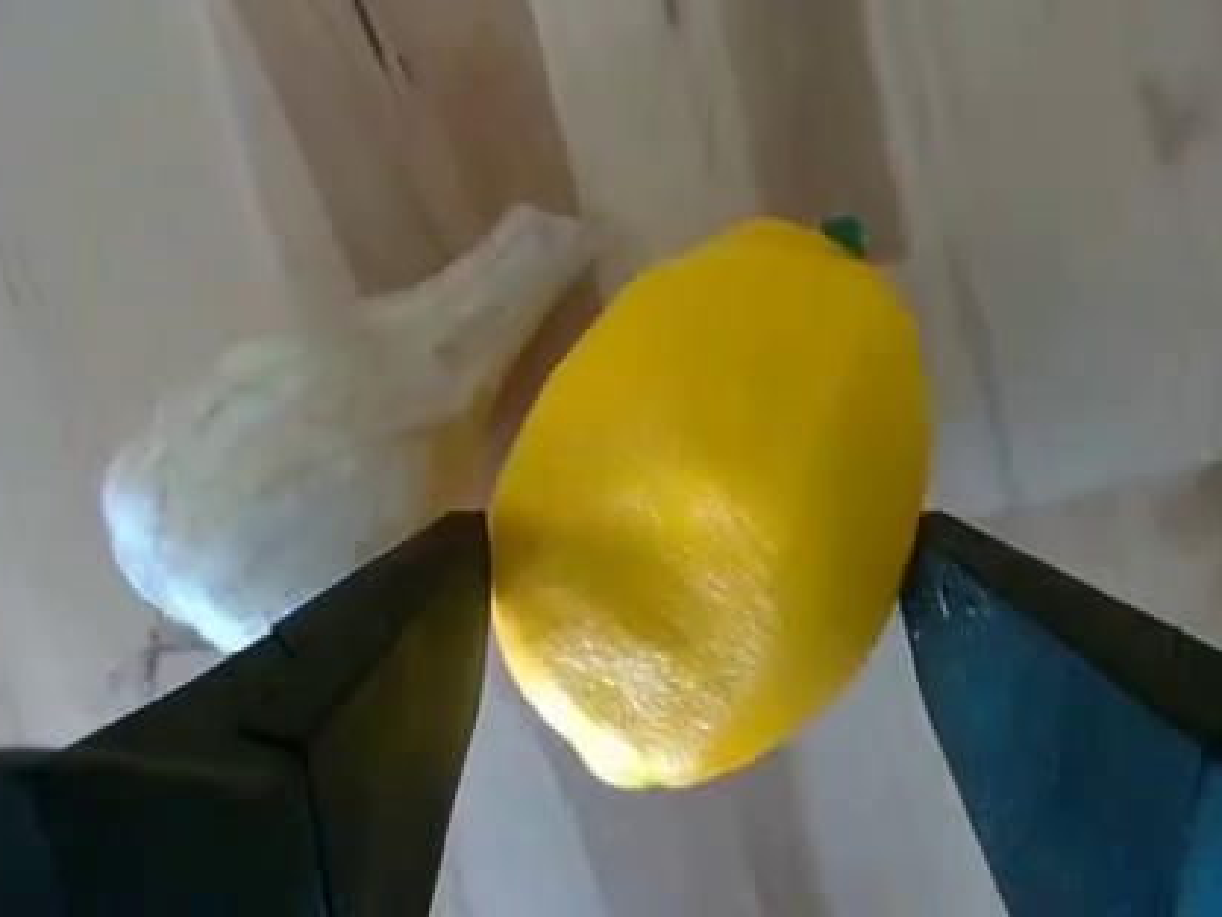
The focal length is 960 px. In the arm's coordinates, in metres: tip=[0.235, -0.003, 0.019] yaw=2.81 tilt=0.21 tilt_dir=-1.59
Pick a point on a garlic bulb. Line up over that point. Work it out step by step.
Garlic bulb: at (304, 459)
Where the gripper would land: (708, 562)
Offset right in the picture ≈ -0.047 m
Offset up in the picture ≈ 0.013 m
Picture right, in the arm's axes = (cos(yaw), sin(yaw)) = (cos(2.81), sin(2.81)) = (-0.946, 0.326)
Picture up, in the arm's axes = (-sin(yaw), cos(yaw)) = (-0.326, -0.946)
Move = offset right · picture right + offset up · picture up = -0.047 · (-0.946, 0.326) + 0.013 · (-0.326, -0.946) = (0.040, -0.028) m
Goal = tip + move = (0.235, -0.003) + (0.040, -0.028) = (0.275, -0.031) m
Distance to move = √(0.040² + (-0.028)²) = 0.049 m
Already lined up (within 0.02 m)? 0.049 ≥ 0.02, so no
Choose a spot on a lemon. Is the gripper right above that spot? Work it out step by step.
Lemon: at (715, 471)
Where the gripper would land: (708, 562)
Offset right in the picture ≈ -0.001 m
Offset up in the picture ≈ 0.015 m
Picture right, in the arm's axes = (cos(yaw), sin(yaw)) = (cos(2.81), sin(2.81)) = (-0.946, 0.326)
Picture up, in the arm's axes = (-sin(yaw), cos(yaw)) = (-0.326, -0.946)
Move = offset right · picture right + offset up · picture up = -0.001 · (-0.946, 0.326) + 0.015 · (-0.326, -0.946) = (-0.004, -0.015) m
Goal = tip + move = (0.235, -0.003) + (-0.004, -0.015) = (0.231, -0.018) m
Distance to move = √((-0.004)² + (-0.015)²) = 0.016 m
Lined up (within 0.02 m)? 0.016 < 0.02, so yes
